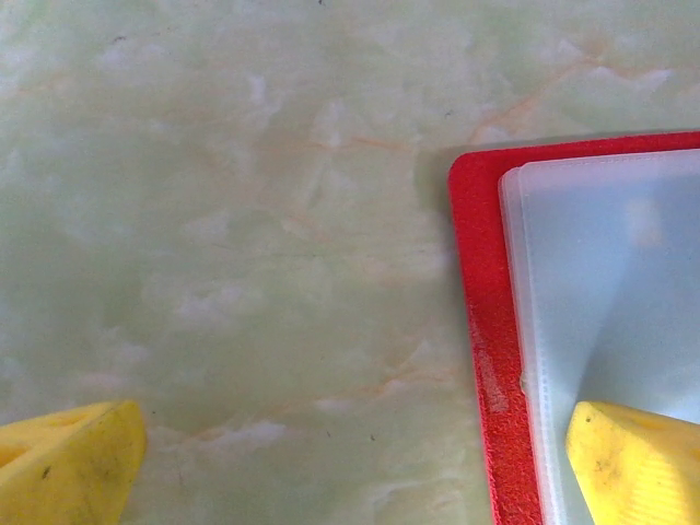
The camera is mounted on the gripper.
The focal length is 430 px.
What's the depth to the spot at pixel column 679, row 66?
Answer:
113 millimeters.
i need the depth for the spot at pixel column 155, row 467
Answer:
95 millimeters.
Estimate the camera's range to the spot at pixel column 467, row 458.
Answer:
99 millimeters.
